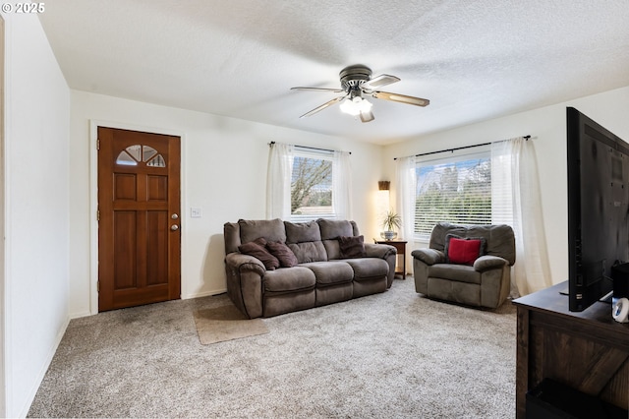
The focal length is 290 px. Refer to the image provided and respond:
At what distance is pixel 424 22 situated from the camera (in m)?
1.99

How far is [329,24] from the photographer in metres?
2.01

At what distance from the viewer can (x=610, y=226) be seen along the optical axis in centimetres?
117

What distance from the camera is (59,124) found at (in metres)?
2.68

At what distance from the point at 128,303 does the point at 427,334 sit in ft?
10.9

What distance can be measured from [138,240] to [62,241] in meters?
0.77

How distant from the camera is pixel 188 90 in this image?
3199 millimetres

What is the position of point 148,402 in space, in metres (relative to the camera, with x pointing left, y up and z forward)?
(0.99, -1.16, 1.75)

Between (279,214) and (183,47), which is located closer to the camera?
(183,47)

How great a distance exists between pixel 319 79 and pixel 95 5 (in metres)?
1.76

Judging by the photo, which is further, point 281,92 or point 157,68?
point 281,92

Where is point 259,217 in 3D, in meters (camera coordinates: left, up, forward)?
(0.82, -0.13, 4.37)

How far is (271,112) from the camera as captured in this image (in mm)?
3881

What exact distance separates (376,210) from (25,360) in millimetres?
4952

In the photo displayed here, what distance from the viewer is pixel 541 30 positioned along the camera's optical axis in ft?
6.80

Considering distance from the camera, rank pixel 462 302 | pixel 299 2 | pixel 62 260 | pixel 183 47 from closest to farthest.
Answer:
pixel 299 2 < pixel 183 47 < pixel 62 260 < pixel 462 302

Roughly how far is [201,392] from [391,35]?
2769mm

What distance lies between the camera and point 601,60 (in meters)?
2.49

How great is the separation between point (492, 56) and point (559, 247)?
2508 millimetres

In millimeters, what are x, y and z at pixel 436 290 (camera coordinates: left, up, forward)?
(-1534, -1016, 3652)

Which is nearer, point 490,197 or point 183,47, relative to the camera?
point 183,47

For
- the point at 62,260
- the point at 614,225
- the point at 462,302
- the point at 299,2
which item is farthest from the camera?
the point at 462,302

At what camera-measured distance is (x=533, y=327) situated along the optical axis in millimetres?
1137
